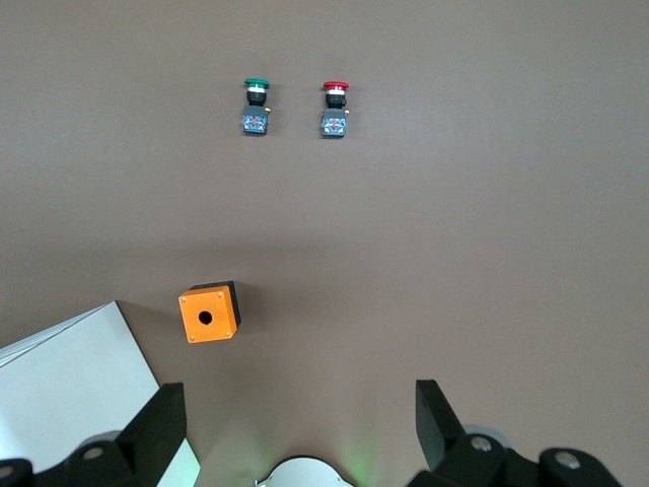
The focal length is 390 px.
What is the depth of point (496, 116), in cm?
60.3
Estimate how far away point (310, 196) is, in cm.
63.4
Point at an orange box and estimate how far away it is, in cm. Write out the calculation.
Location: (208, 306)
Opposite edges: (205, 285), (214, 338)
Size in pixels = √((214 − 205)² + (338 − 285)²) = 54 px
Real size ≈ 8.7 cm
Distance = focal length × real size ÷ size in pixels = 390 × 8.7 ÷ 54 = 62.8 cm
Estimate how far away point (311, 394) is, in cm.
69.9
